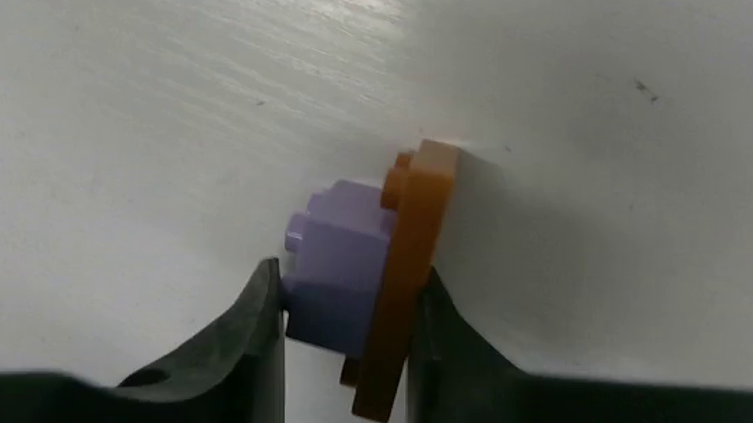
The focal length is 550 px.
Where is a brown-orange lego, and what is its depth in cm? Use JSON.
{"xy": [417, 188], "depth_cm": 11.5}
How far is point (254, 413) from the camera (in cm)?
10.5
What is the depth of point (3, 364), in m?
0.18
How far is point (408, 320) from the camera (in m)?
0.12
